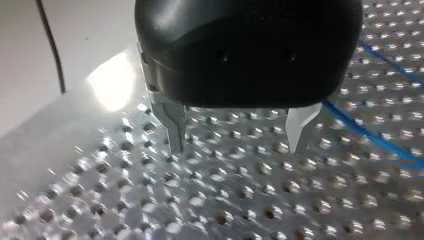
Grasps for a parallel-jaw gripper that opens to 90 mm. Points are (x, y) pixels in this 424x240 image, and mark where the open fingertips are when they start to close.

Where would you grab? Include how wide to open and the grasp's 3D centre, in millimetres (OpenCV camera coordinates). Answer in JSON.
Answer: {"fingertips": [[35, 55], [72, 42]], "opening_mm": 32, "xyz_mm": [-144, -72, 272]}

